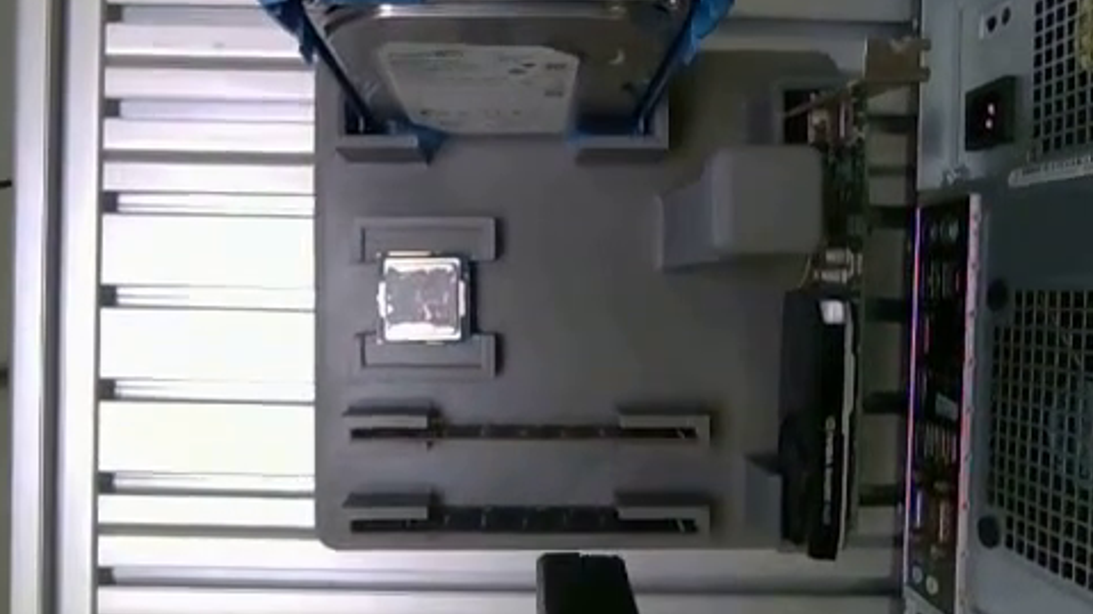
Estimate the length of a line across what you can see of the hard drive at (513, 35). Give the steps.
Real span ≈ 11.0 cm
Edge pixels: (297, 35), (703, 35)
Apparent span = 703 - 297 = 406 px
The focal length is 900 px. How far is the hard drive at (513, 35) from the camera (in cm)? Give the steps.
Distance from the camera = focal length * real span / apparent span = 900 * 11.0 / 406 = 24.4 cm
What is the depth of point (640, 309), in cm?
36.9
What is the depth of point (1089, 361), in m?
0.262
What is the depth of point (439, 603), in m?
0.378
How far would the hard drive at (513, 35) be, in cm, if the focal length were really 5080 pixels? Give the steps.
Distance from the camera = focal length * real span / apparent span = 5080 * 11.0 / 406 = 137.6 cm
